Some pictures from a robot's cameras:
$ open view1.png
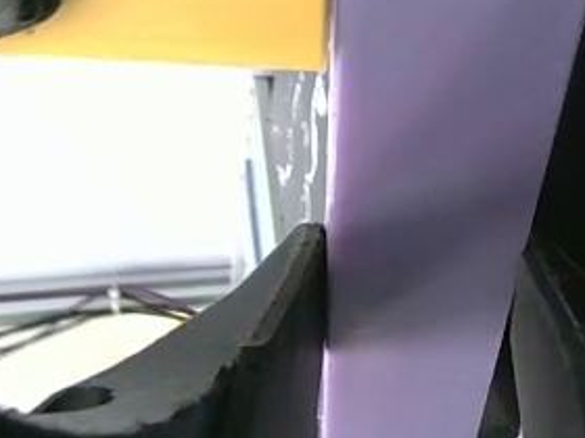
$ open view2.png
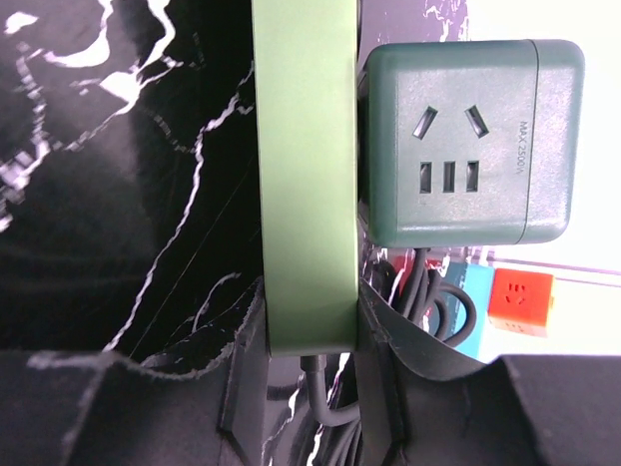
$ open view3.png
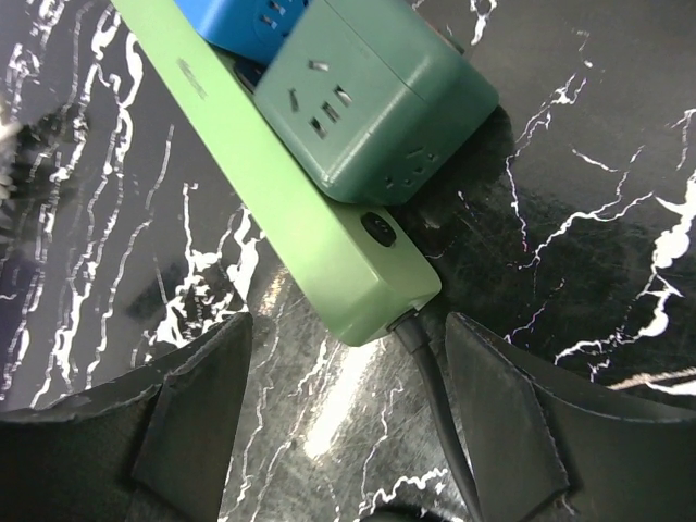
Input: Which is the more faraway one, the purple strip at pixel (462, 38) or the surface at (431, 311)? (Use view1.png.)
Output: The surface at (431, 311).
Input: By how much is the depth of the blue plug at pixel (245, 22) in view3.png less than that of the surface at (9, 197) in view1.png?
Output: 53.4 cm.
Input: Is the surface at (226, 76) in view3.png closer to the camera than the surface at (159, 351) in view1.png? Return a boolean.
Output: False
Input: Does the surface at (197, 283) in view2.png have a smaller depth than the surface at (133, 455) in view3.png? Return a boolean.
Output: False
